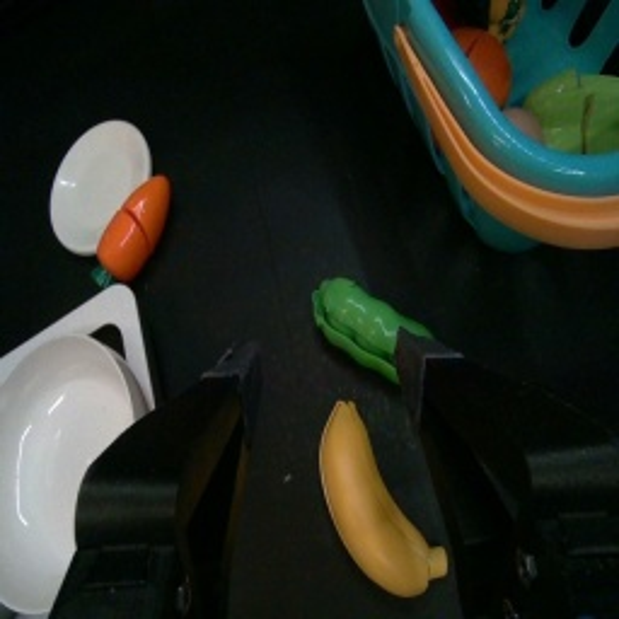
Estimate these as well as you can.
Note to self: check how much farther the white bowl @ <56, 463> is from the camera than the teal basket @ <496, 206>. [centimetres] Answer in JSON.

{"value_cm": 9.5}

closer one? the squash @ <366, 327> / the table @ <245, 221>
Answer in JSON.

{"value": "squash"}

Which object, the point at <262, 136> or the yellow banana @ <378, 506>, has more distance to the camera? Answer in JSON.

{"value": "point at <262, 136>"}

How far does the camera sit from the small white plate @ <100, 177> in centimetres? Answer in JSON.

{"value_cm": 37.6}

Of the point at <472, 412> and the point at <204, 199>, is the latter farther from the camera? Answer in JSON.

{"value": true}

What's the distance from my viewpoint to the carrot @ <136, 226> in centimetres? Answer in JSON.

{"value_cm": 31.6}

